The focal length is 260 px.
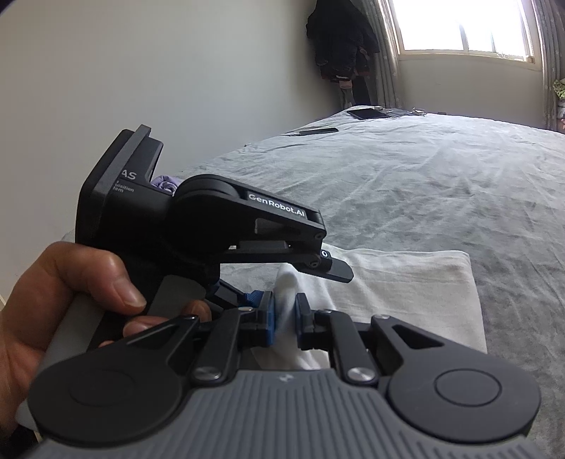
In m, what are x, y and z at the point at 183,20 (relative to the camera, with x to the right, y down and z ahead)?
(-0.626, -1.325, 1.128)

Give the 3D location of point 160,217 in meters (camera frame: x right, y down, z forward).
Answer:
(-0.063, -0.009, 0.123)

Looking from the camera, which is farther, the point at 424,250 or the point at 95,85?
the point at 95,85

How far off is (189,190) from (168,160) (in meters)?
1.46

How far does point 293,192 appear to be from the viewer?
0.48m

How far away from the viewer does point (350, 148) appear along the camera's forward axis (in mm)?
707

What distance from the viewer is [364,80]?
6.953 ft

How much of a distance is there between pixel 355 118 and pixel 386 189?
3.418 ft

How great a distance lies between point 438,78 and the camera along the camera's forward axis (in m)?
1.77

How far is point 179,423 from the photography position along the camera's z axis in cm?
3.8

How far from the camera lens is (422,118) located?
106.6 cm

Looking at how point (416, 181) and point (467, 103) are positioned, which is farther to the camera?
point (467, 103)

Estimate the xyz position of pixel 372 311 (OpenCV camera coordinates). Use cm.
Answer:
(6.9, 6.1, 19.3)

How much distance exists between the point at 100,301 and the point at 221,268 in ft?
0.74

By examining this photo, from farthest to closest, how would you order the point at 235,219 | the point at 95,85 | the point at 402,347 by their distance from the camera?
the point at 95,85
the point at 235,219
the point at 402,347

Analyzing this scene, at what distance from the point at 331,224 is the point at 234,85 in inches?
63.45

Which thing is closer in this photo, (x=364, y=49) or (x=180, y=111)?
(x=180, y=111)

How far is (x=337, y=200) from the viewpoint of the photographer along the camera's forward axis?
42.0 cm

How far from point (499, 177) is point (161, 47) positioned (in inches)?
65.70

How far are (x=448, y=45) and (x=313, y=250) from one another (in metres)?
2.75

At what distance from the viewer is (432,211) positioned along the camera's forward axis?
0.33m

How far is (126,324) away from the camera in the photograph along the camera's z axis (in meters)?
0.10

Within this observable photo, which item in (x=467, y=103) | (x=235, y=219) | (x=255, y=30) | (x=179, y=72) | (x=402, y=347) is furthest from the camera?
(x=467, y=103)
